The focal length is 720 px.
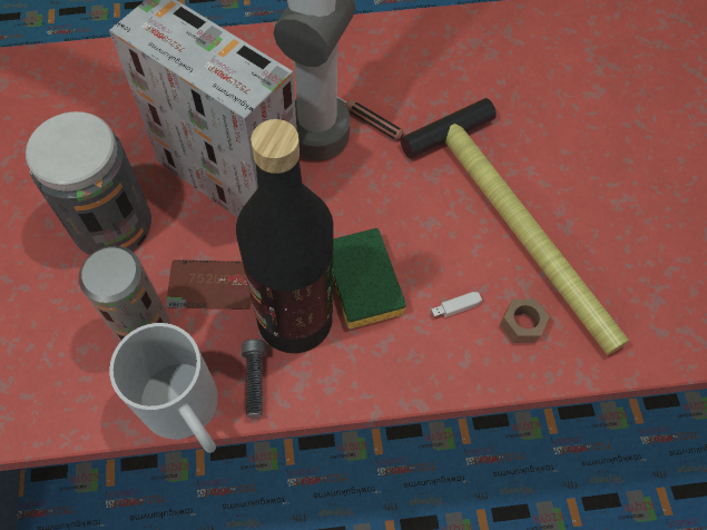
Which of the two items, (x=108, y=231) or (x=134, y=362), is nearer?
(x=134, y=362)

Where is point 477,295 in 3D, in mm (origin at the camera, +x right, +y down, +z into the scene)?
(123, 31, 728)

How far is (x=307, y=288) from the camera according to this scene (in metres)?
0.579

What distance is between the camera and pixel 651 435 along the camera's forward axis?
1.536 metres

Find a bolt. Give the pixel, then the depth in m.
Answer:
(254, 375), 0.676 m

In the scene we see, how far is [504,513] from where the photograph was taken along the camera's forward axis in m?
1.455

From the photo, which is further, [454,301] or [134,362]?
[454,301]

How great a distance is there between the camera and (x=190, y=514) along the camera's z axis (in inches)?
56.36

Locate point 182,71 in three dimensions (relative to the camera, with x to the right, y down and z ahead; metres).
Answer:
(-0.144, -0.162, 0.600)

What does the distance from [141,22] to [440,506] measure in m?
1.144

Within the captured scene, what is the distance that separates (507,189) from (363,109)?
0.188 m

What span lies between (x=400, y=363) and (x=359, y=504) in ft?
2.760

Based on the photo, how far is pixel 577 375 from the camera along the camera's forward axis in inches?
27.82

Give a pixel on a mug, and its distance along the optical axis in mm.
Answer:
(163,376), 688 mm

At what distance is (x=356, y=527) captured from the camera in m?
1.433

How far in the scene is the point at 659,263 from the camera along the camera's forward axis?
764 millimetres

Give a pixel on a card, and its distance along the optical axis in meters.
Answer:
(208, 285), 0.735 meters

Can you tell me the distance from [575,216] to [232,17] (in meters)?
1.511

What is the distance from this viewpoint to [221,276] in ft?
2.428

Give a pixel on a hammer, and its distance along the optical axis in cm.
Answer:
[514, 214], 75.7 cm
